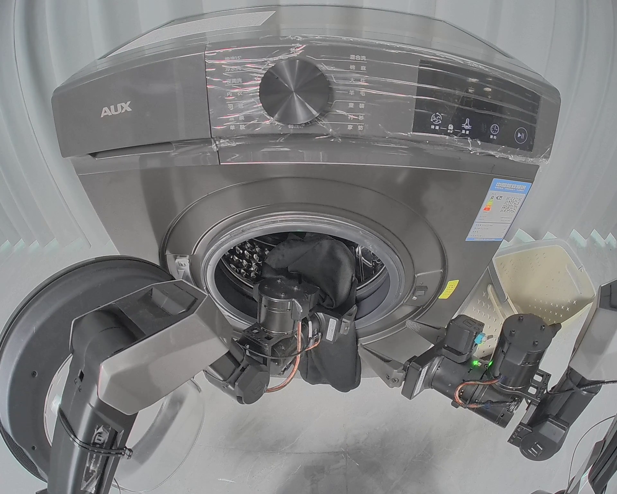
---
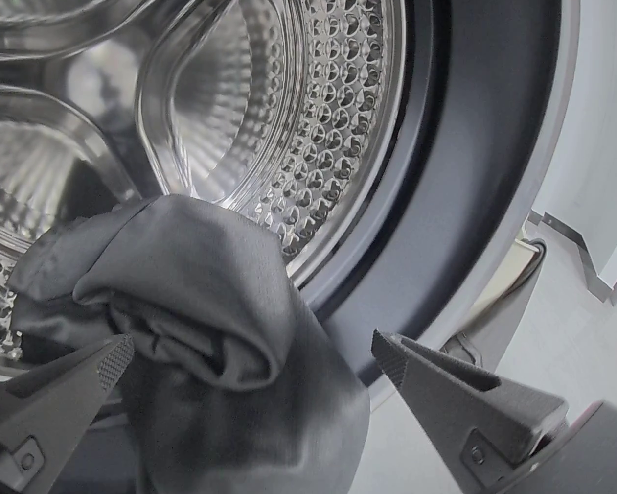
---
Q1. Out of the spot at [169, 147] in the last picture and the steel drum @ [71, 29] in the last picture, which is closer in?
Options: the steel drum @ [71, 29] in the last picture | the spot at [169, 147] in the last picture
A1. the steel drum @ [71, 29] in the last picture

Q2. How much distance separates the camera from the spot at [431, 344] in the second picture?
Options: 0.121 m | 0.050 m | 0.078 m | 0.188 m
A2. 0.121 m

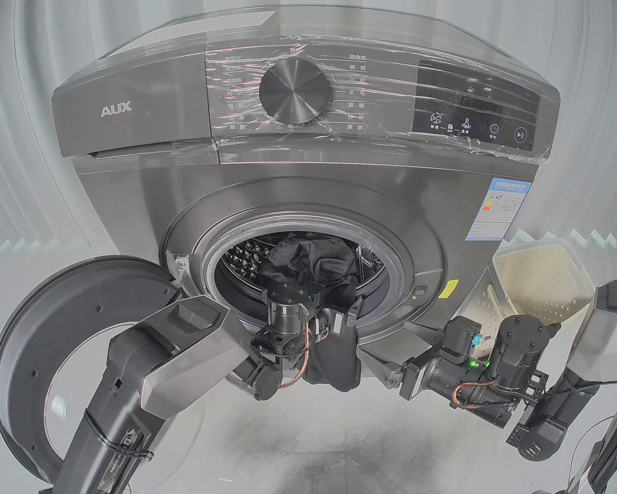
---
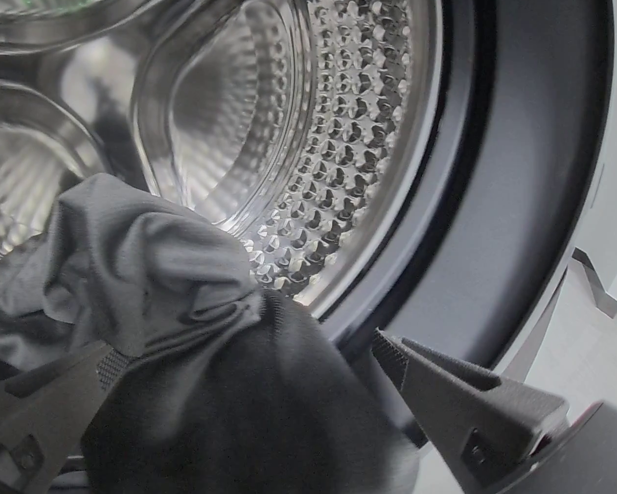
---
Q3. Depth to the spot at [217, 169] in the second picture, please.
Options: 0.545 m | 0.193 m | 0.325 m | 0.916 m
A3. 0.325 m

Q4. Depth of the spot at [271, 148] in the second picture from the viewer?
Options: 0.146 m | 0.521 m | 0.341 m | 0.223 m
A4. 0.341 m

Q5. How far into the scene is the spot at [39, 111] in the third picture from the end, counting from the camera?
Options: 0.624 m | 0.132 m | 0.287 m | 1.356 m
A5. 0.132 m

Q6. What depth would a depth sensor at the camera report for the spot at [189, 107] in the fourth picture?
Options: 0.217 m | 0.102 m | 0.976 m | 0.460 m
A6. 0.217 m

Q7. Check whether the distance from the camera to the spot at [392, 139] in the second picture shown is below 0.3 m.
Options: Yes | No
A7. Yes

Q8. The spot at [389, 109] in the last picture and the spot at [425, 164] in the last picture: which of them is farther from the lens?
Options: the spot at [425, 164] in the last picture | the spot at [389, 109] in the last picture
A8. the spot at [389, 109] in the last picture

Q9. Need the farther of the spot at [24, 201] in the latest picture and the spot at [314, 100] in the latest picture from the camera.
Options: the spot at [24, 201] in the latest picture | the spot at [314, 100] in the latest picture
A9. the spot at [314, 100] in the latest picture

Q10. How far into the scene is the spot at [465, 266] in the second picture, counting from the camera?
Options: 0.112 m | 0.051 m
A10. 0.112 m

